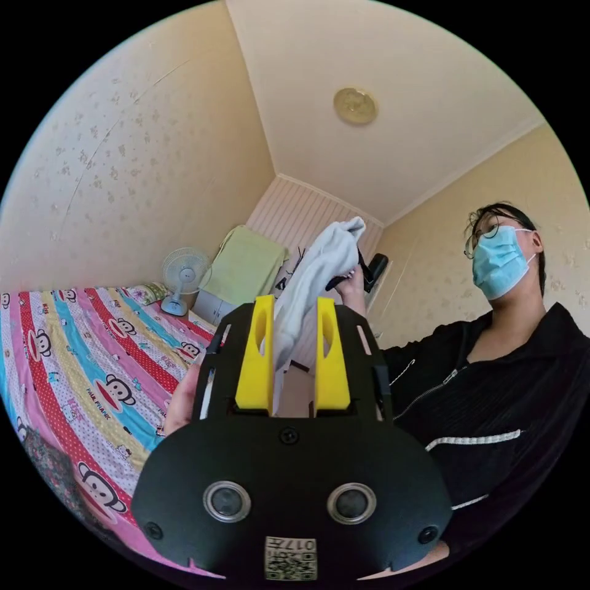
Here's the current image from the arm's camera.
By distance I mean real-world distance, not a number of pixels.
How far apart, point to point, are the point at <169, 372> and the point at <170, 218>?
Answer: Straight line: 1.50 m.
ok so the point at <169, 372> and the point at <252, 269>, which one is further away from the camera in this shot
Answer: The point at <252, 269>, I'd say.
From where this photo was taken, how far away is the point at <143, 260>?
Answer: That's 1.31 m.
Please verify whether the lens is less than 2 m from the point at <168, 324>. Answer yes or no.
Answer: Yes
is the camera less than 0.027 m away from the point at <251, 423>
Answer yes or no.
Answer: No
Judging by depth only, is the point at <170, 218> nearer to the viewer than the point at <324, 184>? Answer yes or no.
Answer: Yes
